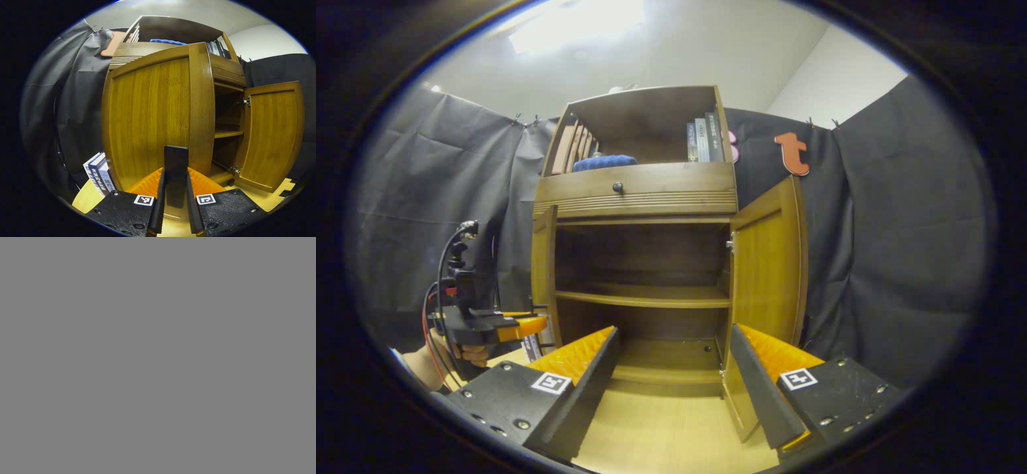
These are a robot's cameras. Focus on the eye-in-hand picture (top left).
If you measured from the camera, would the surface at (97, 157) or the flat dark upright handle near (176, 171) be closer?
the flat dark upright handle near (176, 171)
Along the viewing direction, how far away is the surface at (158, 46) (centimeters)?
27.9 centimeters
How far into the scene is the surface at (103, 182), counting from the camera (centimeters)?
26.7 centimeters
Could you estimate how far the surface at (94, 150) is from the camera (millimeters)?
543 millimeters
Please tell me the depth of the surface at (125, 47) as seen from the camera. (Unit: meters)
0.260 meters
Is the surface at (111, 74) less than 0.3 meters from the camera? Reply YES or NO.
YES
